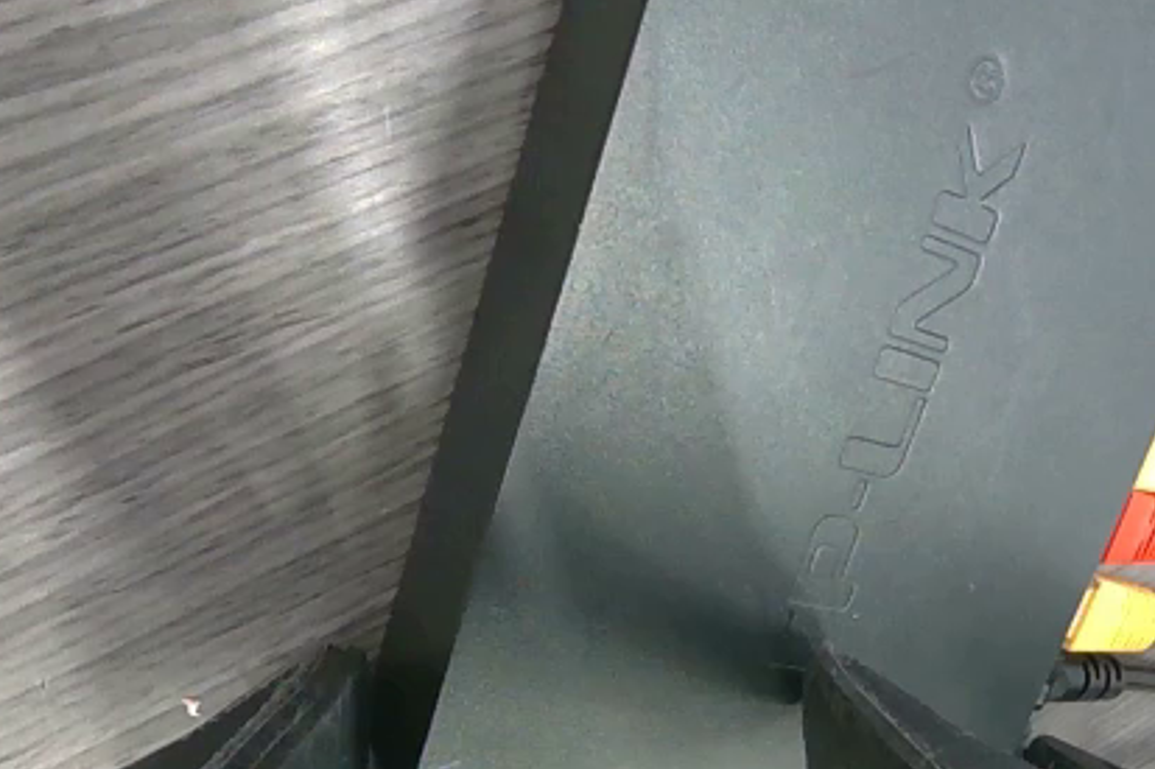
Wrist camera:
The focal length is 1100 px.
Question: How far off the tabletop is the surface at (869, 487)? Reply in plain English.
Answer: It's 0.9 inches up.

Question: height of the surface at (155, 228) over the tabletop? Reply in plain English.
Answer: It's 0.0 inches up.

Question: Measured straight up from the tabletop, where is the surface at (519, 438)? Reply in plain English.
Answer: Its height is 0.9 inches.

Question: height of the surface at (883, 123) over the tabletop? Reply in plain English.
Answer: It's 0.9 inches up.

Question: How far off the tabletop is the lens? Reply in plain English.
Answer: It's 5.3 inches up.

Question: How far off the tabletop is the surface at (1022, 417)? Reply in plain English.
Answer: Its height is 1.0 inches.

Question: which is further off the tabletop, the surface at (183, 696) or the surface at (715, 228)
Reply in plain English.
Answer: It's the surface at (715, 228).

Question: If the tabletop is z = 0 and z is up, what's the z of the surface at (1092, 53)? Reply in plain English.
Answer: It's 1.0 inches up.

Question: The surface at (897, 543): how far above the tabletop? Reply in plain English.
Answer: Its height is 1.0 inches.

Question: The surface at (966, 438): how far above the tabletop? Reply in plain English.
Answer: Its height is 1.0 inches.

